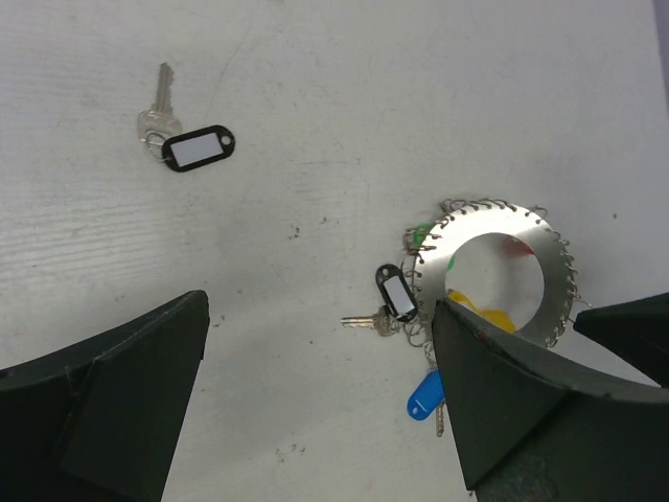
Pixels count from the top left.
**For someone being photographed and looking back at this camera, is the black tag located at (199,147) on their left or right?
Options: right | left**
right

**Suppose a half-photo thumbnail must exclude the black tag located at (199,147). Which half, right or left, should it show?
Options: right | left**
right

**If a hook dragged the loose key located at (159,99) horizontally until it reached the nearer side edge of the picture, would it move left or right?
Options: left | right**
left

